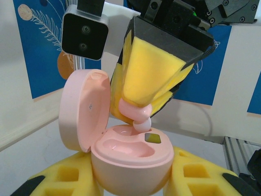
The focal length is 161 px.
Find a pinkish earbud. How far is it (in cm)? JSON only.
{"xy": [136, 112], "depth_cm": 9.1}
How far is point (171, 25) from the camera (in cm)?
13.2
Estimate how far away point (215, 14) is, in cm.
18.2
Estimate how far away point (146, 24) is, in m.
0.116
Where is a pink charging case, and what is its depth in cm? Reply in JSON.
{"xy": [130, 161], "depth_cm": 6.0}
